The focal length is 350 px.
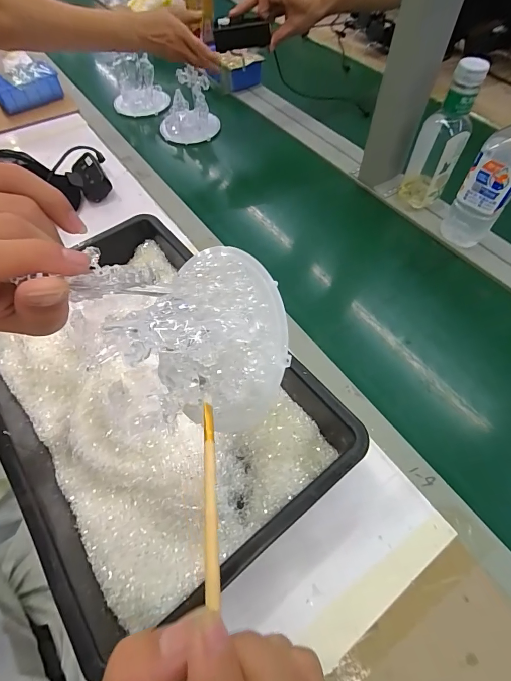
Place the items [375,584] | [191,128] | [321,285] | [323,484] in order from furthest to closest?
1. [321,285]
2. [191,128]
3. [375,584]
4. [323,484]

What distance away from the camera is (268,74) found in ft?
2.766

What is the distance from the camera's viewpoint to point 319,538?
356 millimetres

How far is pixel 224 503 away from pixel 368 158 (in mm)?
637

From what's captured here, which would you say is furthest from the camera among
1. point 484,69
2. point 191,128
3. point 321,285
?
point 321,285

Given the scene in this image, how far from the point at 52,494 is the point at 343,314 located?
2.729 ft

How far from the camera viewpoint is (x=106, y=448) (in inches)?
14.24

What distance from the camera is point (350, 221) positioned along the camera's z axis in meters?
0.791

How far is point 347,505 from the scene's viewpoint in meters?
0.370

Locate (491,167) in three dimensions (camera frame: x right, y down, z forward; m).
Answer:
(0.315, -0.231, 0.467)

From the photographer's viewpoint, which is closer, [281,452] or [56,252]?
[56,252]

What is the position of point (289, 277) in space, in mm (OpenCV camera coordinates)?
(99, -180, 1001)

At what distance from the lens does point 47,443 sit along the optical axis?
384 millimetres

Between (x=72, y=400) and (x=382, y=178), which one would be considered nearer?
(x=72, y=400)

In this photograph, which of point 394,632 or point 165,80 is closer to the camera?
point 394,632

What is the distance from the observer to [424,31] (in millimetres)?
488

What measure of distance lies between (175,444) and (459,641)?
1.034ft

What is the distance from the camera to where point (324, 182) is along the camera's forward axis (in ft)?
2.413

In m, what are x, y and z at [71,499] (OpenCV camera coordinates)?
(-0.183, 0.158, 0.347)

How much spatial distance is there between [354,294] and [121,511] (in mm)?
789

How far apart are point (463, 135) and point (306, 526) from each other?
1.932 ft

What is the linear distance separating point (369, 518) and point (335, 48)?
4.139ft

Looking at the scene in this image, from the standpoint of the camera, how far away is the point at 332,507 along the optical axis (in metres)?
0.370
